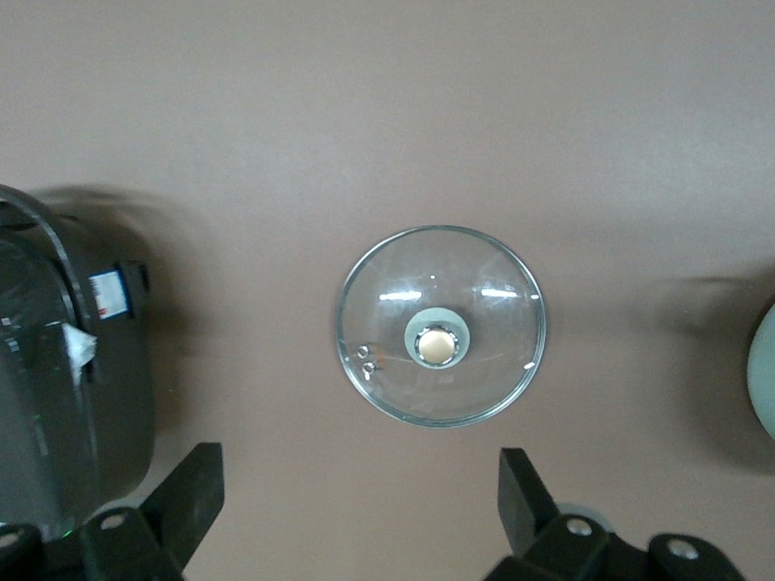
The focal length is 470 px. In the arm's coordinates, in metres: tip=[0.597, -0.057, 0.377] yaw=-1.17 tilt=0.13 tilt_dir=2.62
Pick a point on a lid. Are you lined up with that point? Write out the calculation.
Lid: at (442, 315)
Spot straight below the gripper: (416, 294)
Offset right in the image ≈ 0.030 m
Offset up in the image ≈ -0.017 m
Image right, in the arm's axes = (cos(yaw), sin(yaw)) = (cos(-1.17), sin(-1.17)) = (0.390, -0.921)
Image up, in the arm's axes = (-sin(yaw), cos(yaw)) = (0.921, 0.390)
Move = offset right × image right + offset up × image up = 0.030 × (0.390, -0.921) + (-0.017) × (0.921, 0.390) = (-0.004, -0.034) m
Goal = tip + move = (0.597, -0.057) + (-0.004, -0.034) = (0.593, -0.091) m
Distance to move = √((-0.004)² + (-0.034)²) = 0.034 m
Lined up (within 0.02 m)? 0.034 ≥ 0.02, so no
